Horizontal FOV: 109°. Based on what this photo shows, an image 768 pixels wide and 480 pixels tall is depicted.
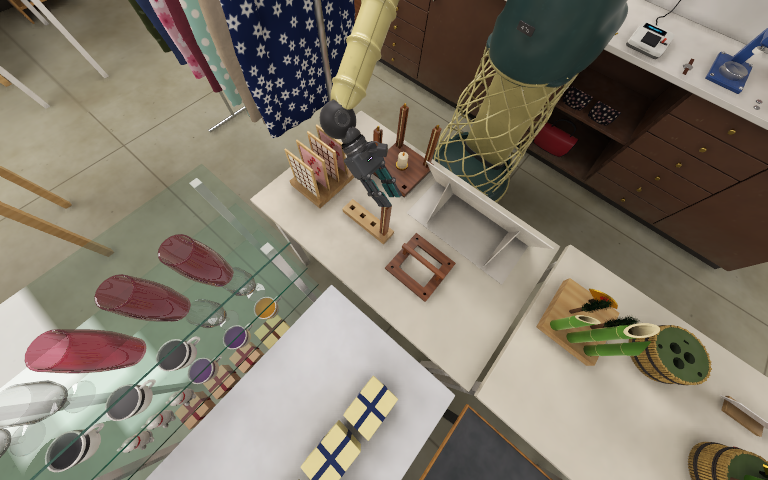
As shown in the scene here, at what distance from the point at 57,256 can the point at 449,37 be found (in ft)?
9.257

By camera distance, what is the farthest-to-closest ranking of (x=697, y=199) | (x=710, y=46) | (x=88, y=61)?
(x=88, y=61) > (x=697, y=199) > (x=710, y=46)

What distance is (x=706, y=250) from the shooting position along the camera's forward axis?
1.751 meters

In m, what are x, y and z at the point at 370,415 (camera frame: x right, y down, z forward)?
(-0.036, 0.471, 0.750)

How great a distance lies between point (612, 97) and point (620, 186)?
1.886 feet

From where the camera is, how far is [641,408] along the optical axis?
0.797 metres

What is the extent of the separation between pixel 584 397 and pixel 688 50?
5.758 ft

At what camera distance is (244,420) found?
0.789 meters

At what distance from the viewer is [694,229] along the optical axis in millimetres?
1711

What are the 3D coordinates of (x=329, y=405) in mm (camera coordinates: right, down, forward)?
(-159, 482, 814)

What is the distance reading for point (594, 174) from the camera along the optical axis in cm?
188.0

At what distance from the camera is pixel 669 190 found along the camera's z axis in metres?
1.653

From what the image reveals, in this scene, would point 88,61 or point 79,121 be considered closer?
point 79,121

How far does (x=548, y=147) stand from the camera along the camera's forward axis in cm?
202.4

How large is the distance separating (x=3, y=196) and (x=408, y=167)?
8.778 feet

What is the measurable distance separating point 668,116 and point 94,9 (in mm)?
4568

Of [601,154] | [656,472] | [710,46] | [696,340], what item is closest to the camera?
[656,472]

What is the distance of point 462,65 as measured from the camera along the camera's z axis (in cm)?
195.1

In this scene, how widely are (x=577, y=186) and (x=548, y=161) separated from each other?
10.98 inches

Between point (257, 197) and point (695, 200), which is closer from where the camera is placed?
point (257, 197)

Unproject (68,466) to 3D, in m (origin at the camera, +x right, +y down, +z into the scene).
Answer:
(-0.698, 0.501, 0.618)

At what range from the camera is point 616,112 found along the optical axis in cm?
162.0
